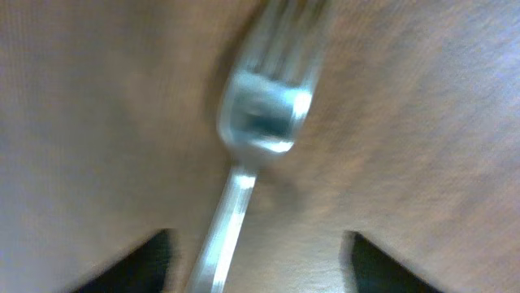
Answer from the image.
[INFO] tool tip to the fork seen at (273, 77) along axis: 2.6 cm.
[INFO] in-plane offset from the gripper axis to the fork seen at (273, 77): 0.6 cm to the right; 5.4 cm up.
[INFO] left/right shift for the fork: 0.6 cm to the right.
